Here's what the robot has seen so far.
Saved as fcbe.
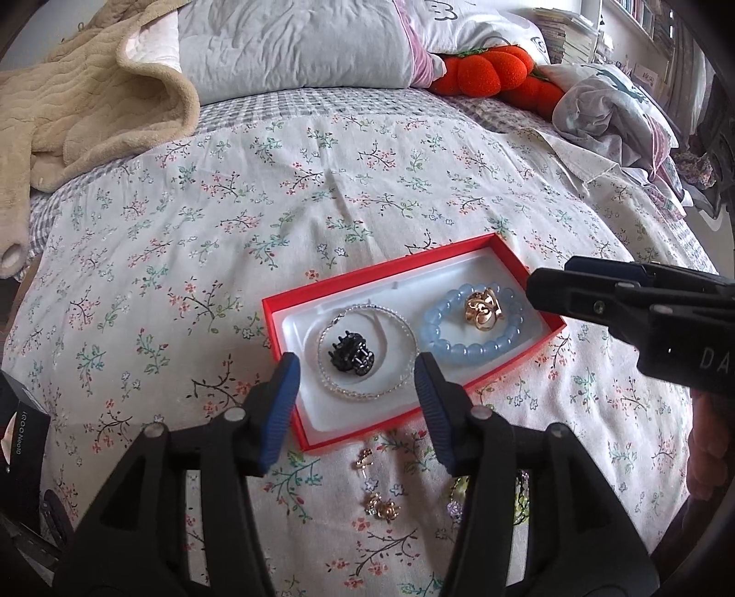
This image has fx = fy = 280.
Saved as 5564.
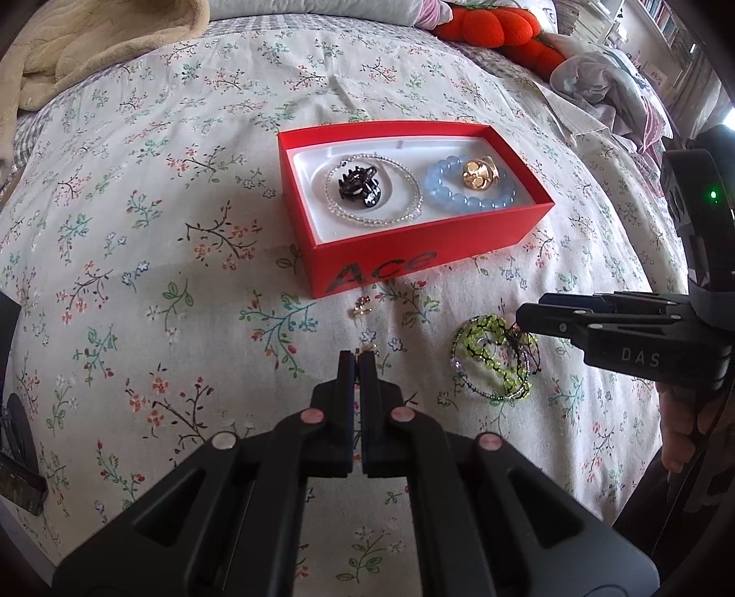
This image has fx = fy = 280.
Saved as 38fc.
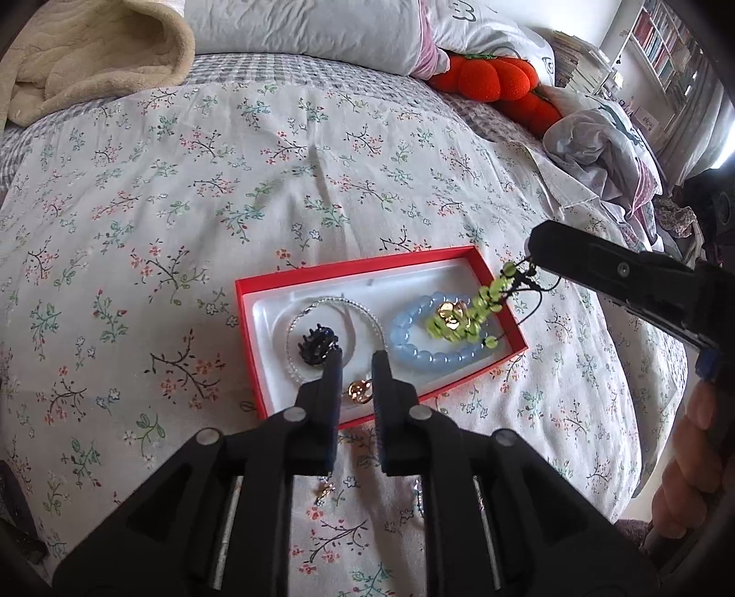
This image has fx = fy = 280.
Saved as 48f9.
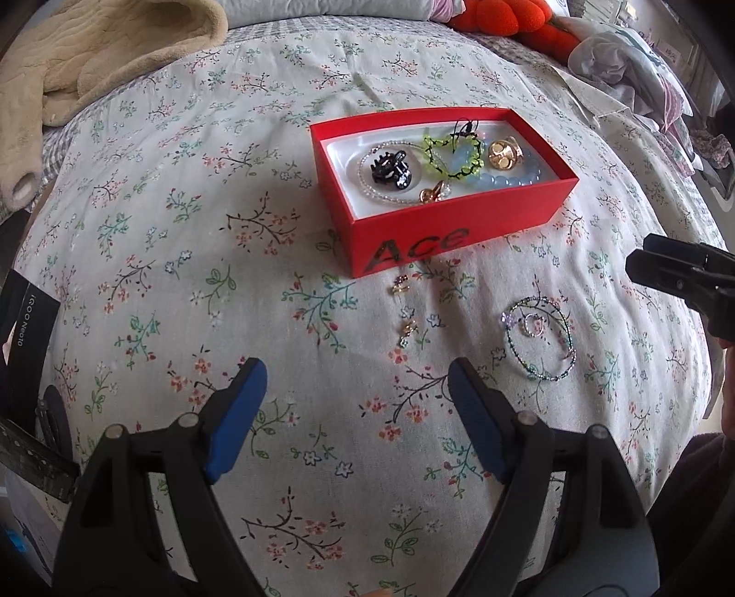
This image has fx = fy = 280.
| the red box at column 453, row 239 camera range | 172 mm |
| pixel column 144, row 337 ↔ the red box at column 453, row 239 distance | 215 mm |
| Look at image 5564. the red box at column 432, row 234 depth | 144 mm |
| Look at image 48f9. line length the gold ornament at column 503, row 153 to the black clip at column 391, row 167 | 89 mm |
